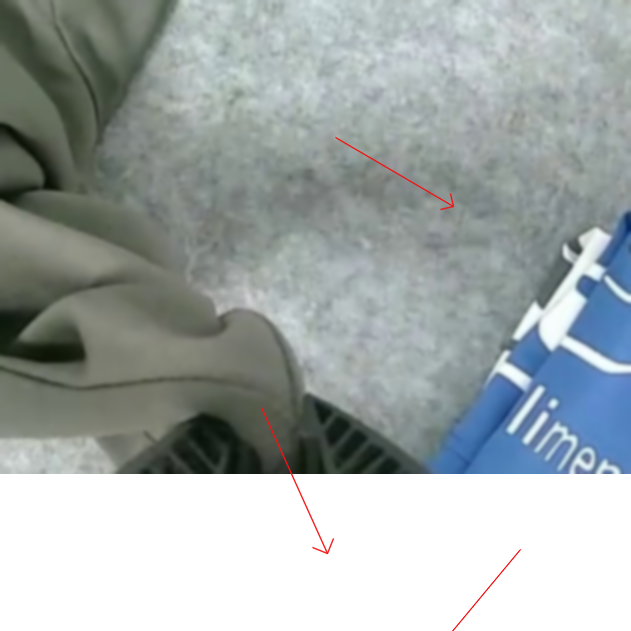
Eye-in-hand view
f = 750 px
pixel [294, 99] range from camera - 10.6 in
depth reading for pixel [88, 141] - 10.0 in
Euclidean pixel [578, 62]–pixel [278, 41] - 4.3 in
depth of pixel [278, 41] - 10.6 in
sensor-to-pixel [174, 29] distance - 10.4 in
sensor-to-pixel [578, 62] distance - 11.0 in
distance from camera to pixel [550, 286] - 10.9 in
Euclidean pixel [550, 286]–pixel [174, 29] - 6.4 in
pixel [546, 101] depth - 11.0 in
